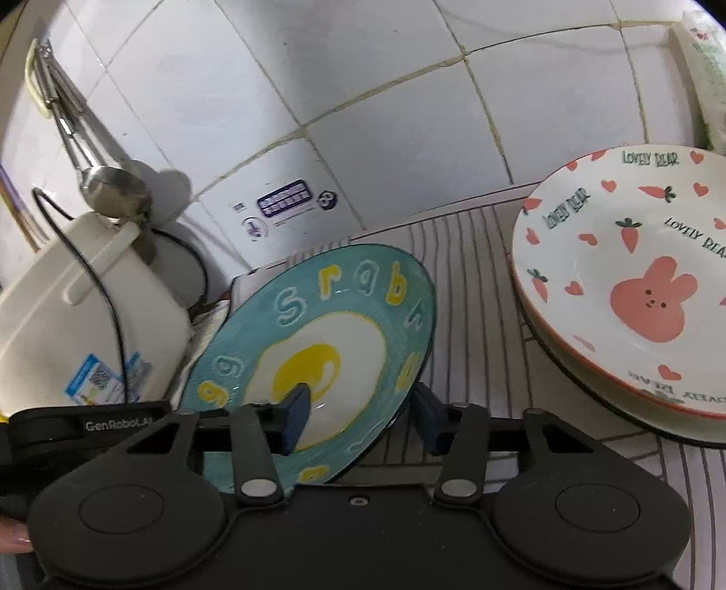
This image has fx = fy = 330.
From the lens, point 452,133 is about 247 mm away.
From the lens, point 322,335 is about 239 mm away.
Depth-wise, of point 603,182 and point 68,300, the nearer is point 603,182.
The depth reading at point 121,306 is 266 mm.
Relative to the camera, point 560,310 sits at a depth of 126 mm.
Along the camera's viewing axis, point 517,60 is 189 mm out.
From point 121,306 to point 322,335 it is 204 mm.
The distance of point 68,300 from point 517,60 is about 420 mm.
